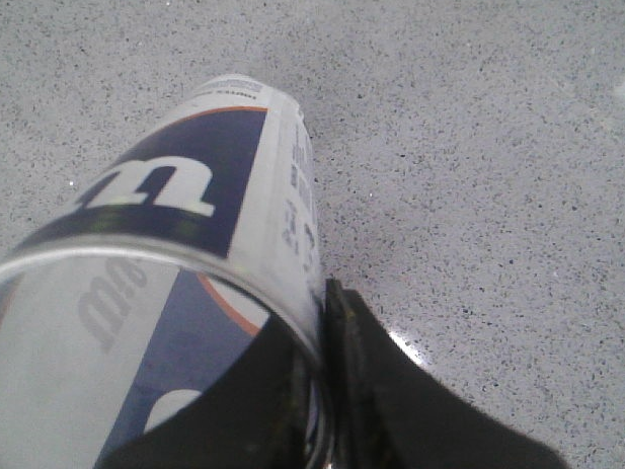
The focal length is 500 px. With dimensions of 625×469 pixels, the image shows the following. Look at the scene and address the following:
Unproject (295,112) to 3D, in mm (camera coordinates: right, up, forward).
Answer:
(-6, 45, 185)

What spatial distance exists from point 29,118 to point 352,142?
20.1 cm

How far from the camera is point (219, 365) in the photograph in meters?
0.156

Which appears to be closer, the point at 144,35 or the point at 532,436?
the point at 532,436

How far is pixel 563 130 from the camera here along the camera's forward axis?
33.2 centimetres

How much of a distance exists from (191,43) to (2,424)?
26.6 cm

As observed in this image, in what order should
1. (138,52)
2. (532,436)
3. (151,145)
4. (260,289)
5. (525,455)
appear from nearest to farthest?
(525,455) < (260,289) < (151,145) < (532,436) < (138,52)

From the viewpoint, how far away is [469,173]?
12.68 inches

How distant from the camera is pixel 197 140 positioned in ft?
0.413

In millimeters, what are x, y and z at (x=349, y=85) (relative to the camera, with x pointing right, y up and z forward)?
(25, 99, 327)

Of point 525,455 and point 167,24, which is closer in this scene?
point 525,455

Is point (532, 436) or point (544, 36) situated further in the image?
point (544, 36)

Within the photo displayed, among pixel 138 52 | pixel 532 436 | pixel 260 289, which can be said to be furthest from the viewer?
pixel 138 52

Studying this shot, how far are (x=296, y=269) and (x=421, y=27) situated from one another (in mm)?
288

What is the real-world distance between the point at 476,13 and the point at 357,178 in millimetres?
148

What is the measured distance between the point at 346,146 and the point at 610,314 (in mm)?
193

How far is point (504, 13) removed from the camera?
0.344 m

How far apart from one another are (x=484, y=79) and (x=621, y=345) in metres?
0.188

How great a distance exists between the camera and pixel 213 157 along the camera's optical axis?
0.118 m

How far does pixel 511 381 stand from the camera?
11.87 inches

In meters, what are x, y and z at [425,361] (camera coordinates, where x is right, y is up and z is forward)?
(0.067, -0.075, 0.300)

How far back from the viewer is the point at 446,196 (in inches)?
12.54

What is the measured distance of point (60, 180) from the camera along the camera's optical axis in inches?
11.98
